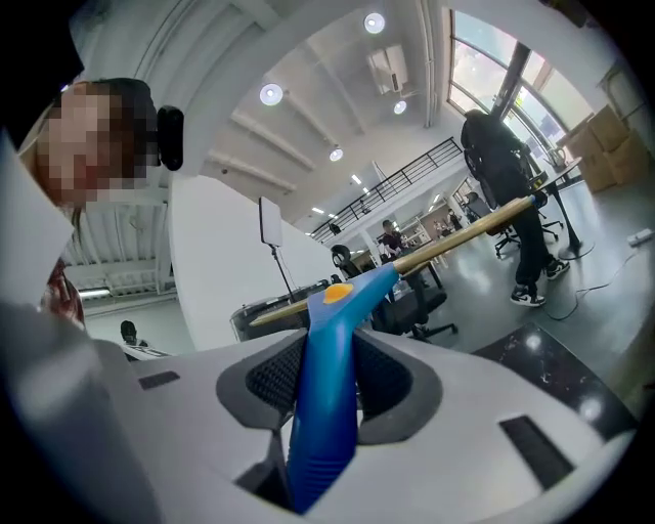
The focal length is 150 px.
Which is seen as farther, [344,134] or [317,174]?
[317,174]

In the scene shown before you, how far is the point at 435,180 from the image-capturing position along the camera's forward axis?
189.33 inches

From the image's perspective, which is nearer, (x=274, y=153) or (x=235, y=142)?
(x=235, y=142)

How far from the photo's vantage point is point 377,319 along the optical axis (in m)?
1.115

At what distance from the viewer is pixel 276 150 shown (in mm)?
5119

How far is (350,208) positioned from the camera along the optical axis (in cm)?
665.4

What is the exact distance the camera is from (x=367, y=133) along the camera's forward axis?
5.486 m

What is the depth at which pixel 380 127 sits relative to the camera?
17.266 ft

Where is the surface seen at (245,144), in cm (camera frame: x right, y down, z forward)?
(-296.9, -394.4, 432.1)

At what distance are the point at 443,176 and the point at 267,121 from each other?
6.515m

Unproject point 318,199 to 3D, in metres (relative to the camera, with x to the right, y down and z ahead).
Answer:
(-0.517, -2.687, 6.857)

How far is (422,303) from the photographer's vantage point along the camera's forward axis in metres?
0.940

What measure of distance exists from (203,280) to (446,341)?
6.455 feet

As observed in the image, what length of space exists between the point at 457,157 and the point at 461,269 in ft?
15.827

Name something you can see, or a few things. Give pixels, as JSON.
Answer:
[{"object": "blade", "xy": [462, 235]}, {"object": "blue handle", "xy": [324, 398]}]

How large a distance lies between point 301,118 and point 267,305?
240.37 inches

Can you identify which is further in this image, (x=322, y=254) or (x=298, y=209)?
(x=298, y=209)

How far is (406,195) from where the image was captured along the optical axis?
5297mm
